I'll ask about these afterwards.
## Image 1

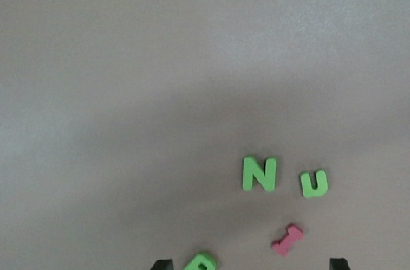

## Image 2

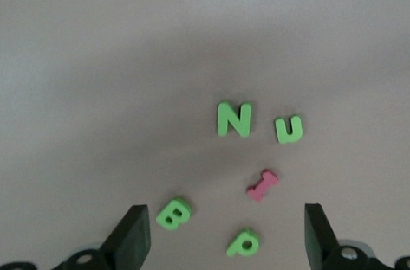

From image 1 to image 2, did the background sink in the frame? no
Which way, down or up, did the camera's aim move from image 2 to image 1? up
